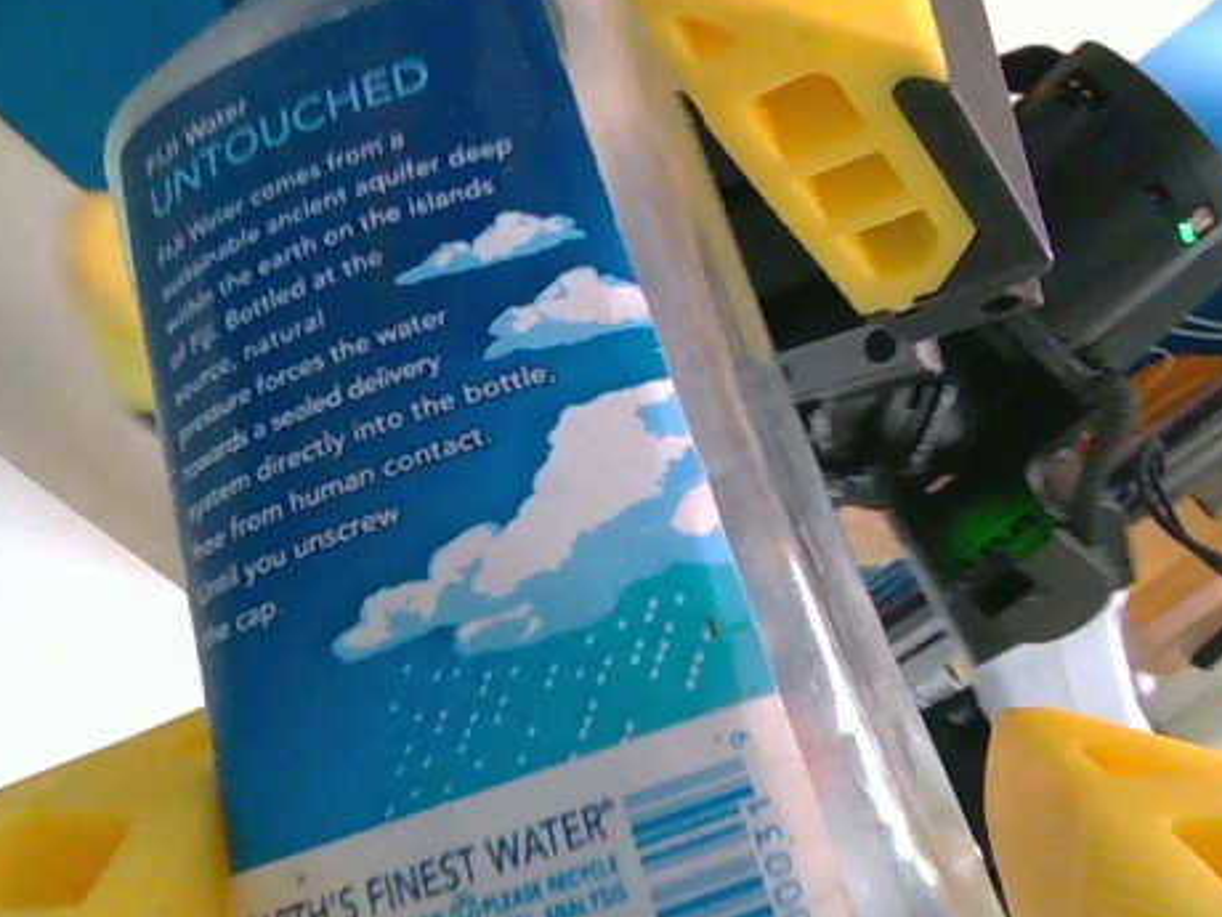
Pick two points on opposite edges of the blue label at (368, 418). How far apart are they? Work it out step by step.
Actual size ≈ 3.9 cm
Edges: (173, 484), (649, 323)
Size in pixels = √((649 − 173)² + (484 − 323)²) = 502 px
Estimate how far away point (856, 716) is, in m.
0.073
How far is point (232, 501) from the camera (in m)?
0.076
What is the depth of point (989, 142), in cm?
11.7
